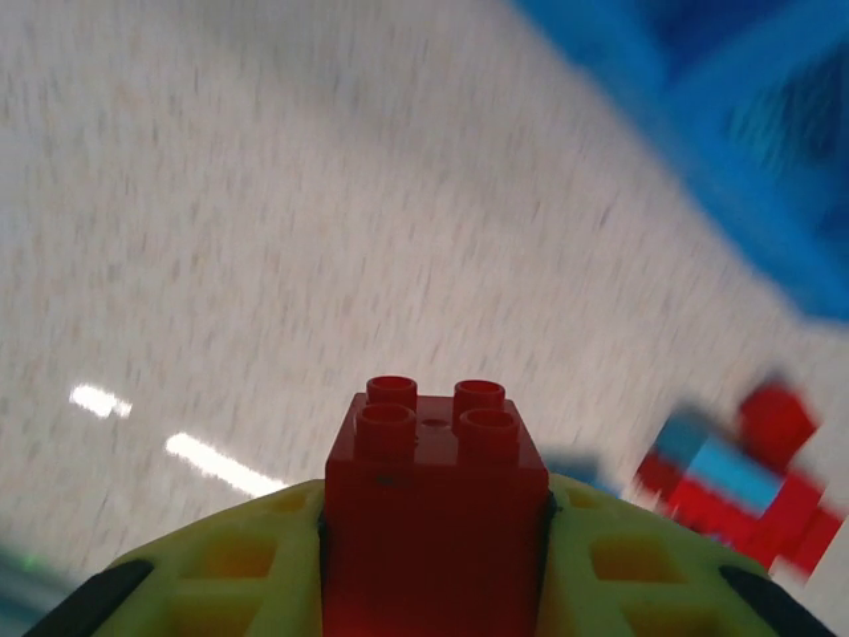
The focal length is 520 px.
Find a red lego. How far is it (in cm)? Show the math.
Location: (438, 481)
Endpoints: (325, 505), (545, 511)
Size in the image = √((545 - 325)² + (511 - 505)²) = 220 px
Physical size ≈ 3.2 cm
Distance = focal length × physical size / size in the image = 520 × 3.2 / 220 = 7.6 cm
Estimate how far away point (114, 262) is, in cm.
23.2
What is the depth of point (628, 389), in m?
0.300
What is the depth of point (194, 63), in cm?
22.8
